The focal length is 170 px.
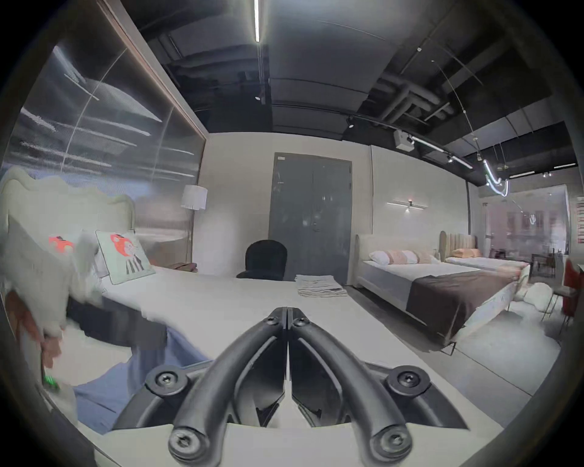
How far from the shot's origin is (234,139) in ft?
9.164

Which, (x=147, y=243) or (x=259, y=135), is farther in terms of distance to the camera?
(x=259, y=135)

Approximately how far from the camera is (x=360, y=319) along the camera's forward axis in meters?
0.685

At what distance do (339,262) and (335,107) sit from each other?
100.24 inches

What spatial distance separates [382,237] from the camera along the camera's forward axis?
2809 millimetres

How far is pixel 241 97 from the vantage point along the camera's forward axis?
278.2 cm

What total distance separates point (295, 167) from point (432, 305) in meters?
2.781

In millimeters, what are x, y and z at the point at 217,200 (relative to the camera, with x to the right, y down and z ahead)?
(-1273, -581, 2747)

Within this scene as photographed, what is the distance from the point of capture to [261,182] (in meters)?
2.831

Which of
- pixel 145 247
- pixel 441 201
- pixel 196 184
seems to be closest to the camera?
pixel 145 247

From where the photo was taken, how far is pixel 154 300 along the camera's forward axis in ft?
2.082

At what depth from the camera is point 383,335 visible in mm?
535

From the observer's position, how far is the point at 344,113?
2132 mm

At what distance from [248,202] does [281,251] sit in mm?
1260

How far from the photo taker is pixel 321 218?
2.928 meters

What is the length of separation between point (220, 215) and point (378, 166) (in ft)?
10.124

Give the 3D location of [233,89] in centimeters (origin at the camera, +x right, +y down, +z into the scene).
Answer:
(-117.6, -291.4, 253.0)

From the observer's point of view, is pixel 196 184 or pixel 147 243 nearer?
pixel 147 243

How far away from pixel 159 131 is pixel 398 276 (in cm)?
334.1

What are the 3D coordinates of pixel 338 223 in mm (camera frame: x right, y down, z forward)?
(822, -195, 2953)

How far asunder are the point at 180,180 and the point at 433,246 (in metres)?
5.111

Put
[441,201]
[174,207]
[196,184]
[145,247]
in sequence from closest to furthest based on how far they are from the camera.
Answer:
[145,247] → [174,207] → [196,184] → [441,201]

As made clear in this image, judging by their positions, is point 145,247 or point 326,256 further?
point 326,256
